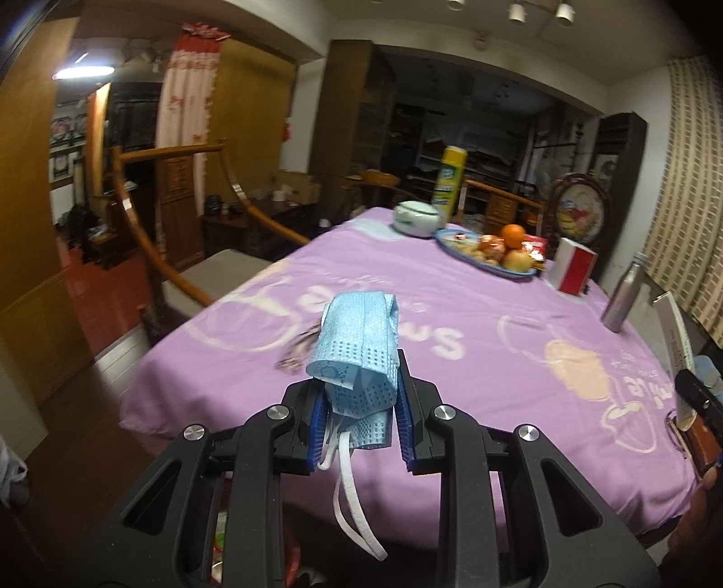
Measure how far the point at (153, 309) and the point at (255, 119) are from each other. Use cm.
About 188 centimetres
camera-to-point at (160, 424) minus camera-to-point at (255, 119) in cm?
About -165 centimetres
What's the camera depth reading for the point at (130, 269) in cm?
About 195 centimetres
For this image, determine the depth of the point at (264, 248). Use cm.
About 122 centimetres
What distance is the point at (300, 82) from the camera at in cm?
About 210 centimetres
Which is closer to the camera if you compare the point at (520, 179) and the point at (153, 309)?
The point at (153, 309)
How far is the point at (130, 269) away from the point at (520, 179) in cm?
About 520 centimetres
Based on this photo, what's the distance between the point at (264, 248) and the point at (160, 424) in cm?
About 106 centimetres
